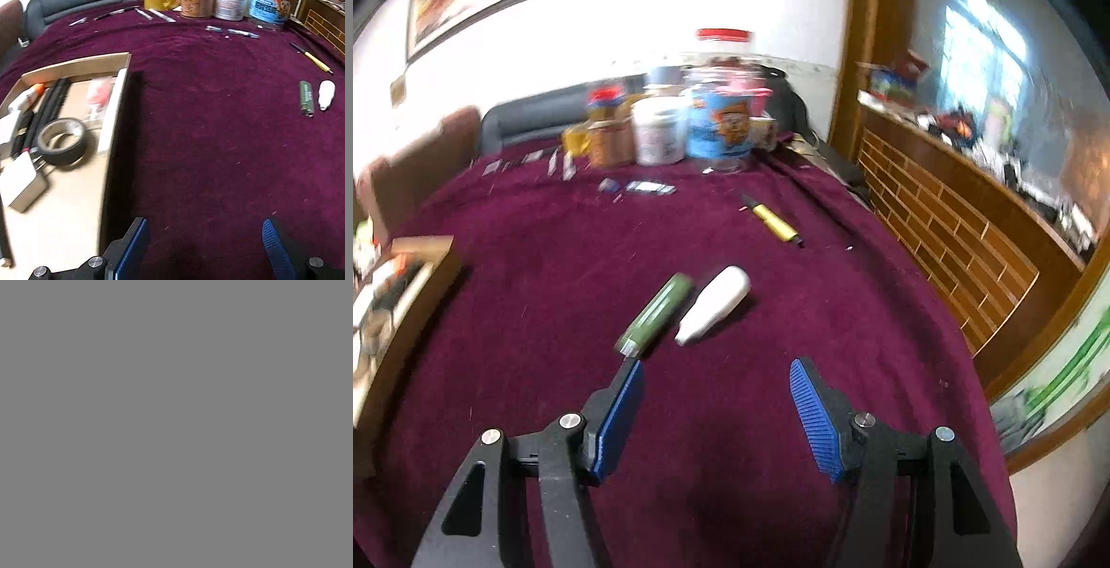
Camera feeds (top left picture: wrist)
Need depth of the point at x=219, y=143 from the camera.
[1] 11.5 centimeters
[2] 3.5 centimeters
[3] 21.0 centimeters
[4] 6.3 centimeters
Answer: [3]
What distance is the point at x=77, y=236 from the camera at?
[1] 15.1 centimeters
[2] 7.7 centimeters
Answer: [1]
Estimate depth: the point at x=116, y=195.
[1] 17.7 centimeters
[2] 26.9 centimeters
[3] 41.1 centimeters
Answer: [1]
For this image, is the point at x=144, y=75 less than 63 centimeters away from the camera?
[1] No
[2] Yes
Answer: [2]
